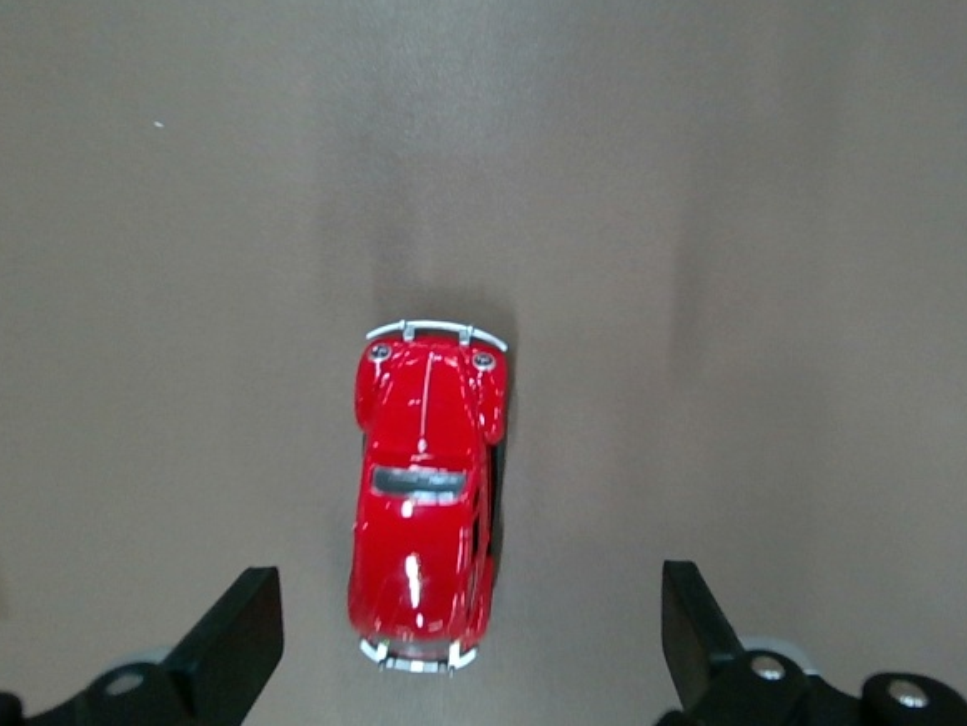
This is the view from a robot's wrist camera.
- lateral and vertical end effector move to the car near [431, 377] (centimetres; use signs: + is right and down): (-1.3, -4.8)
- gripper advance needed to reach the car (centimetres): 2.1
